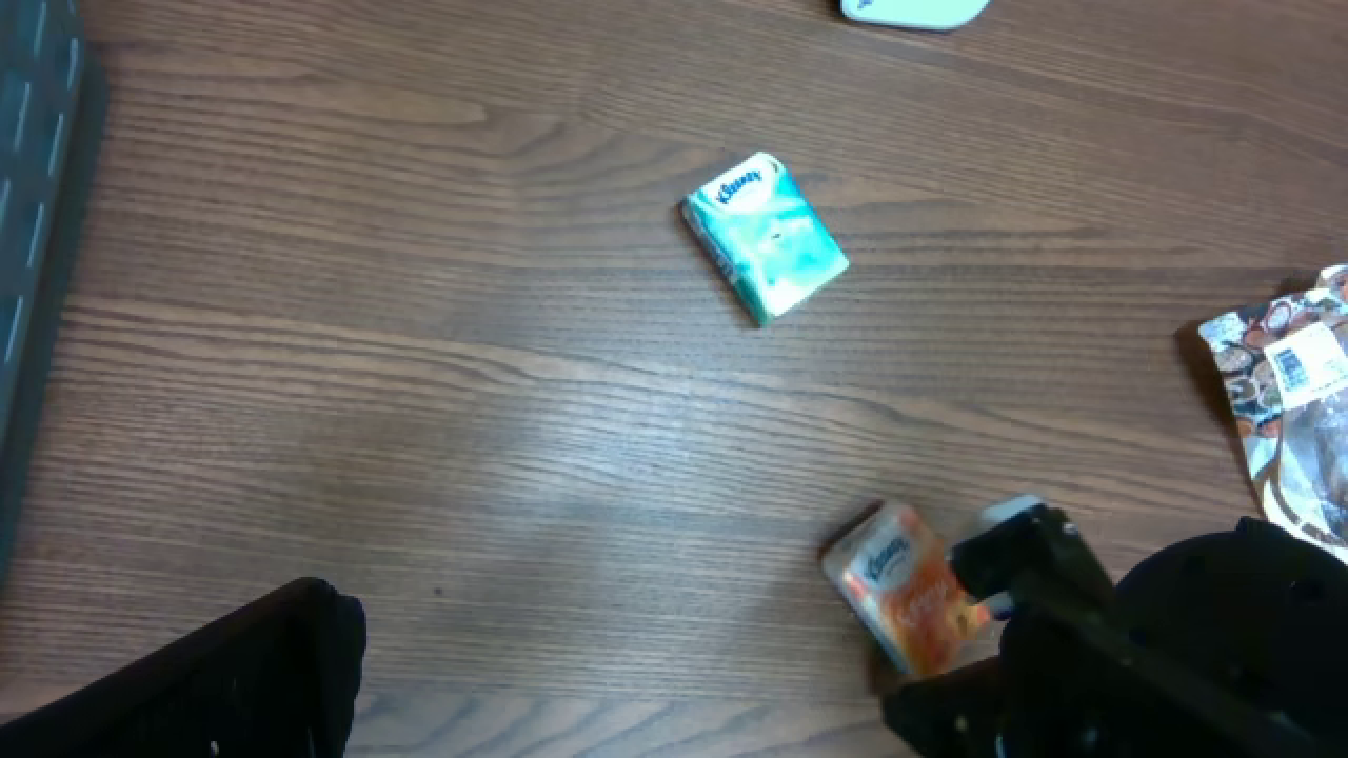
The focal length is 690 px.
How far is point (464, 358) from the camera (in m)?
0.326
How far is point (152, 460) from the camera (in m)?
0.292
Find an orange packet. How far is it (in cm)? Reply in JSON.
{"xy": [906, 601], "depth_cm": 32.8}
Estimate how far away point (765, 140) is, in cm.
37.6
